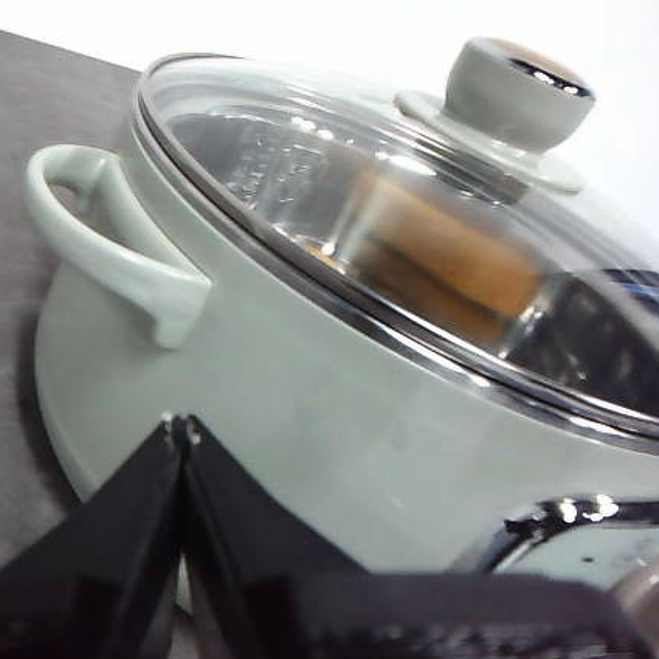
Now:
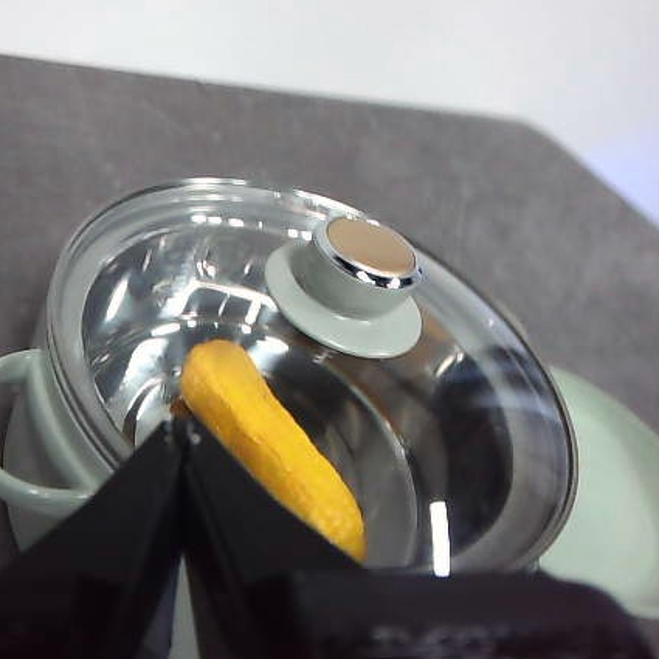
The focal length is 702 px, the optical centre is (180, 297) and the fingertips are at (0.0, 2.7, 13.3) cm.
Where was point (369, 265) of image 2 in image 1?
[543, 68]
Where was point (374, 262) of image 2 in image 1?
[545, 69]
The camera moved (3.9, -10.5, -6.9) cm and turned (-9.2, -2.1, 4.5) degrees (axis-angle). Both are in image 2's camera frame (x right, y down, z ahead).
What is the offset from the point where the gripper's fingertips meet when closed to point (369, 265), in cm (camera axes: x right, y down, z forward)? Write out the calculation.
In image 1: (543, 68)
Lens distortion: small
With the camera's turn undone = (543, 68) rotated by (9.2, 2.1, -4.5) degrees = (579, -104)
Shift in y = -104 - 265 = -369 px
Pixels from centre = -104 - 297 = -401 px
Depth = (focal length * move down - pixels from centre * move ahead) / shift = (702 * (-10.5) - (-401) * (-6.9)) / (-369) = (-7371 - 2766.9) / (-369) = -10137.9 / (-369) = 27.5 cm
Right of the camera = (x - centre x) * depth / focal length = (369 - 180) * 27.5 / 702 = 7.4 cm
Down from the camera = (y - centre y) * depth / focal length = (265 - 297) * 27.5 / 702 = -1.3 cm
From the fingertips = (right, down, depth) - fingertips = (7.4, -1.3, 27.5) - (0.0, 2.7, 13.3) = (7.4, -4.0, 14.2) cm
Between the fingers? no
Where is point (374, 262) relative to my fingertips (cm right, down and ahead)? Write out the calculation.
In image 1: (545, 69)
Lens distortion: small
With the camera's turn undone = (545, 69) rotated by (9.2, 2.1, -4.5) degrees = (581, -103)
Shift in y = -103 - 262 = -365 px
Pixels from centre = -103 - 297 = -400 px
Depth = (focal length * move down - pixels from centre * move ahead) / shift = (702 * (-10.5) - (-400) * (-6.9)) / (-365) = (-7371 - 2760) / (-365) = -10131 / (-365) = 27.8 cm
Right of the camera = (x - centre x) * depth / focal length = (374 - 180) * 27.8 / 702 = 7.7 cm
Down from the camera = (y - centre y) * depth / focal length = (262 - 297) * 27.8 / 702 = -1.4 cm
From the fingertips = (right, down, depth) - fingertips = (7.7, -1.4, 27.8) - (0.0, 2.7, 13.3) = (7.7, -4.1, 14.5) cm
Between the fingers? no
